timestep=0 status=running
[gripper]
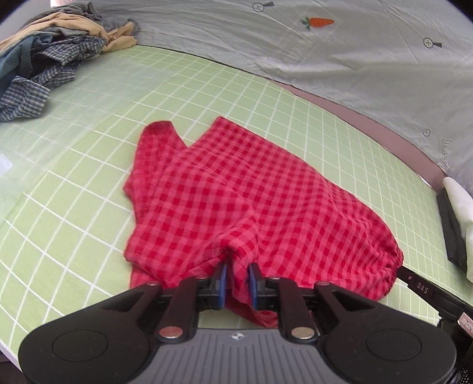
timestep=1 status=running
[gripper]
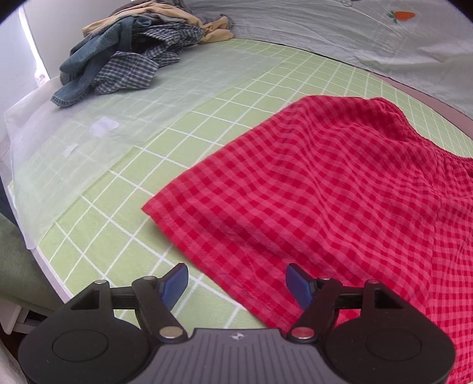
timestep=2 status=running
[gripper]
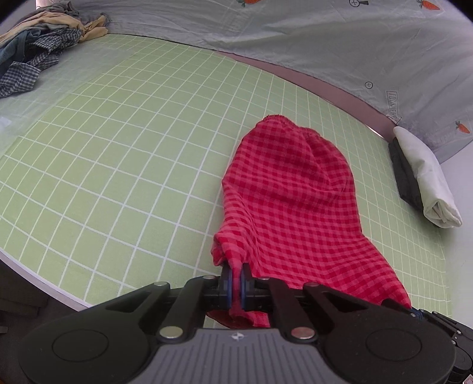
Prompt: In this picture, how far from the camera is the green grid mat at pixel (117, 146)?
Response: about 11.9 inches

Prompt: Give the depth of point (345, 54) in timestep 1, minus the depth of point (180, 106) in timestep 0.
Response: 3.3 inches

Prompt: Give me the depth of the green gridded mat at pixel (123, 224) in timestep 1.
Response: about 7.8 inches

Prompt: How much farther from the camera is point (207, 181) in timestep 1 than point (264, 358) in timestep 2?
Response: 6.3 inches

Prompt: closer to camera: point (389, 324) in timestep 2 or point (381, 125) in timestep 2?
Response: point (389, 324) in timestep 2

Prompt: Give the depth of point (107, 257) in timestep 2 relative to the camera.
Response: about 8.6 inches

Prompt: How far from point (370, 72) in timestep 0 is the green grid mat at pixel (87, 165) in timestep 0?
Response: about 24.0 inches

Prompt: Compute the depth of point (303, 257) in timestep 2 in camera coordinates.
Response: about 11.4 inches

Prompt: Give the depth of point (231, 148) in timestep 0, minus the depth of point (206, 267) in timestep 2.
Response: 2.6 inches

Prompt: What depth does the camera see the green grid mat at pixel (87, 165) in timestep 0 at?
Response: about 9.8 inches

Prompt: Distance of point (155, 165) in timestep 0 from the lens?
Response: about 10.1 inches

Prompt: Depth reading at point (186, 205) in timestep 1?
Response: about 7.5 inches

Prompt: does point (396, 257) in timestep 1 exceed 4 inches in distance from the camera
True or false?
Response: true

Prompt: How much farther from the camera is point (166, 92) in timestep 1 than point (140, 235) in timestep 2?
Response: 4.0 inches

